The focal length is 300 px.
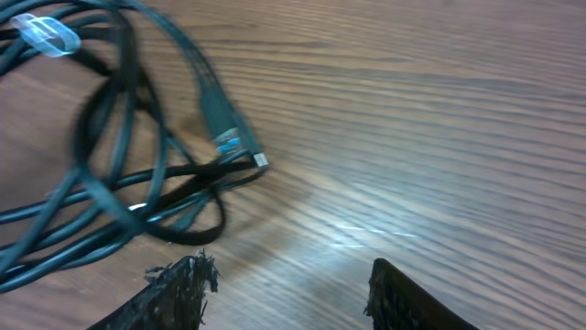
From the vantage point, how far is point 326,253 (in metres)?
0.22

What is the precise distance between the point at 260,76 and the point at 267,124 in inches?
2.02

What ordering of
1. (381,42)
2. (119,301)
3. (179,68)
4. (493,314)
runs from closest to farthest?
1. (493,314)
2. (119,301)
3. (381,42)
4. (179,68)

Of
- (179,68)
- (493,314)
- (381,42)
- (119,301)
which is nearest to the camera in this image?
(493,314)

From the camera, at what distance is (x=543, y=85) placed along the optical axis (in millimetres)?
226

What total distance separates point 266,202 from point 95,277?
0.16 metres

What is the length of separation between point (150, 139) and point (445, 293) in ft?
0.90

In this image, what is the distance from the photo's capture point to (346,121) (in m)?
0.25

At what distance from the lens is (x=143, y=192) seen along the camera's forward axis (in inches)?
10.48

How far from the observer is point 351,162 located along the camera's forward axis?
237mm

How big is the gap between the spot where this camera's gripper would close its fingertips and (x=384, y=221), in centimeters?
14.1

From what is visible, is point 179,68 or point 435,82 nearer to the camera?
point 435,82

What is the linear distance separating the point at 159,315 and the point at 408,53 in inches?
10.52

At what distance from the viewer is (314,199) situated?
9.18 inches

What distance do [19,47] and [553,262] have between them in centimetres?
32.9

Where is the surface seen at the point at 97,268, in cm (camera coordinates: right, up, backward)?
(-16.4, -8.9, -25.1)

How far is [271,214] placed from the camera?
0.774 feet

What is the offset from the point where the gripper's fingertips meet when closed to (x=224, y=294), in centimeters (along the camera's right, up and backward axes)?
(-5.0, -6.4, -12.9)

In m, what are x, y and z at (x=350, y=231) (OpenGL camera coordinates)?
(0.044, -0.050, -0.221)

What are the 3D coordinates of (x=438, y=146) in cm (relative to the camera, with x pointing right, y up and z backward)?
(11.3, 1.3, -22.8)

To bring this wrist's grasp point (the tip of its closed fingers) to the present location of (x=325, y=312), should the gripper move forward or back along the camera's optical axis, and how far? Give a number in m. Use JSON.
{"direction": "forward", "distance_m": 0.112}

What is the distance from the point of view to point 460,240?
204mm

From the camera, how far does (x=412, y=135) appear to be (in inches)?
9.22

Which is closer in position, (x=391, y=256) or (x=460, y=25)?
(x=391, y=256)

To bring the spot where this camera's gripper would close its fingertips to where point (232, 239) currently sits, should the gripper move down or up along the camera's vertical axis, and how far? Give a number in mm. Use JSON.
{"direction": "down", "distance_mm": 26}
